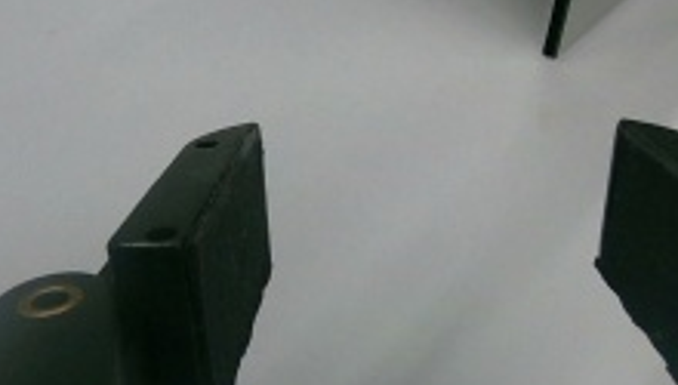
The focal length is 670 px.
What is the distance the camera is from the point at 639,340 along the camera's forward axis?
0.169m

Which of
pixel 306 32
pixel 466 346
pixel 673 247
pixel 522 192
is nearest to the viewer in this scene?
pixel 673 247

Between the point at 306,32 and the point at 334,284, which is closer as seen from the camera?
the point at 334,284

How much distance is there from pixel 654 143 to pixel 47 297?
0.270 ft

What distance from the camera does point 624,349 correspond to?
16.7cm

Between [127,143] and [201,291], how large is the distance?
11.8 centimetres

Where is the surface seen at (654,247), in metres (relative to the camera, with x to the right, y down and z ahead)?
(0.045, 0.008, 0.091)

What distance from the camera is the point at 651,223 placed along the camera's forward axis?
9.2 cm

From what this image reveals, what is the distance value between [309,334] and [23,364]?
0.326 ft

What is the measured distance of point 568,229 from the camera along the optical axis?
185 millimetres

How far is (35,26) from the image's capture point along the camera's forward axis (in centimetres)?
20.4

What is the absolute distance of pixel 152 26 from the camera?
0.210 metres

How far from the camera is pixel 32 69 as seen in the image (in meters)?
0.196

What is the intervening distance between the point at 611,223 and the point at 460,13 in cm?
14.1

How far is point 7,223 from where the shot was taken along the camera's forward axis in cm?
16.9

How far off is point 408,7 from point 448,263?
96mm

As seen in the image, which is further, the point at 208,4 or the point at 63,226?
the point at 208,4

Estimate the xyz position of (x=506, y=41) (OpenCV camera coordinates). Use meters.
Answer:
(0.057, -0.051, 0.224)

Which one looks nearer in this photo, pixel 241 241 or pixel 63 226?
pixel 241 241

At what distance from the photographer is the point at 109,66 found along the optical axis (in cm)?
19.9

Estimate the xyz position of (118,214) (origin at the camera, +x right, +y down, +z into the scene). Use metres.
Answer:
(-0.055, 0.006, 0.173)

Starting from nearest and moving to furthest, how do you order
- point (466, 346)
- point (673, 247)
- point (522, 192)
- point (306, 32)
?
point (673, 247) → point (466, 346) → point (522, 192) → point (306, 32)
